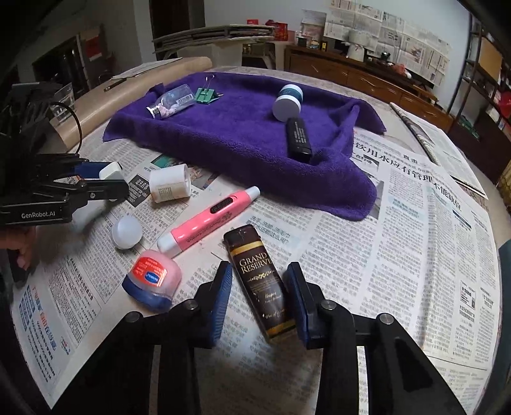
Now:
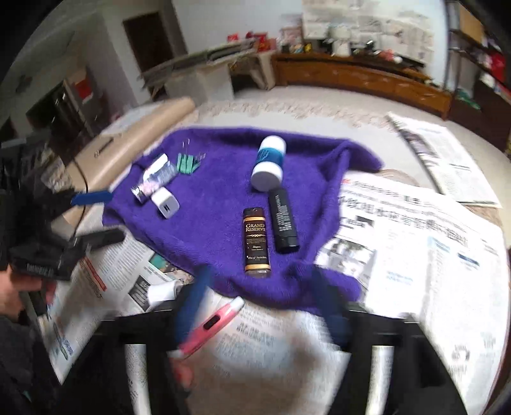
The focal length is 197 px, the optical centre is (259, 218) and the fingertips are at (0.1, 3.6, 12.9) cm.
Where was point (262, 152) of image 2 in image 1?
[284, 90]
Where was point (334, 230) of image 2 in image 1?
[347, 153]
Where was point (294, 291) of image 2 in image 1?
[325, 169]
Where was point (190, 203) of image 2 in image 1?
[207, 120]
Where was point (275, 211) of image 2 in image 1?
[293, 130]
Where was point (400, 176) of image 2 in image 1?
[400, 142]
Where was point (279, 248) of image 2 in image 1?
[294, 153]
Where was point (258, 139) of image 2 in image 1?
[277, 88]
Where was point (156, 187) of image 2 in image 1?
[172, 110]
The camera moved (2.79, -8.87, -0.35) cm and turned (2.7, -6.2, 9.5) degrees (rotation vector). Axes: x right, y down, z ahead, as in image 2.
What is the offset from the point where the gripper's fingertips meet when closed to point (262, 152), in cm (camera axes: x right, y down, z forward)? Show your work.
Same point in image 1: (284, 90)
Lens distortion: too large to triangulate
Estimated depth ~ 23.8 cm
Right of the camera ~ 0.4 cm
Down from the camera ~ -8.3 cm
Offset = (right, down, depth) - fingertips = (0.4, -8.3, 23.8) - (0.1, 3.6, 12.9) = (0.3, -11.9, 10.9) cm
Between the fingers? no
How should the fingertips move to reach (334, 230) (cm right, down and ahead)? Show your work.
Same point in image 1: (347, 153)
Lens distortion: too large to triangulate
Estimated depth ~ 18.2 cm
Right of the camera ~ 7.4 cm
Down from the camera ~ 1.3 cm
Offset = (right, down, depth) - fingertips = (7.4, 1.3, 18.2) - (0.1, 3.6, 12.9) = (7.3, -2.3, 5.3) cm
Between the fingers? no
